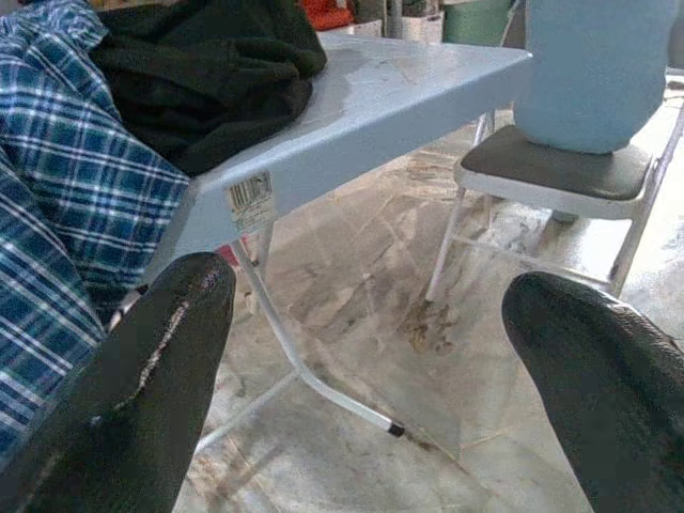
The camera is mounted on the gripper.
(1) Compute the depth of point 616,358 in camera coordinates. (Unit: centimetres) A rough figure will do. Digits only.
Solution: 7
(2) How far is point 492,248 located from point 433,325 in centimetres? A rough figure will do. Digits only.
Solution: 36
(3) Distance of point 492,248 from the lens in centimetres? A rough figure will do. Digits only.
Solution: 136
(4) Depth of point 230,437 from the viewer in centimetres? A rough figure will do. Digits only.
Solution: 96
